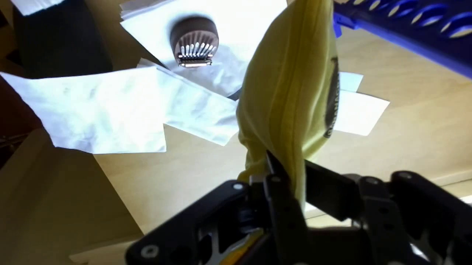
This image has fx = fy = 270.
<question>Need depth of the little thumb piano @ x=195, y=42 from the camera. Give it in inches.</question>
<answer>11.2in</answer>
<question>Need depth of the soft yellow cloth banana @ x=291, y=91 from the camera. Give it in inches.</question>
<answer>5.3in</answer>
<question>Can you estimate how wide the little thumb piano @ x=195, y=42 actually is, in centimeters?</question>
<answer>5.1cm</answer>
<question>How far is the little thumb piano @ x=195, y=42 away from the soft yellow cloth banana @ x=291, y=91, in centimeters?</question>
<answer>18.3cm</answer>
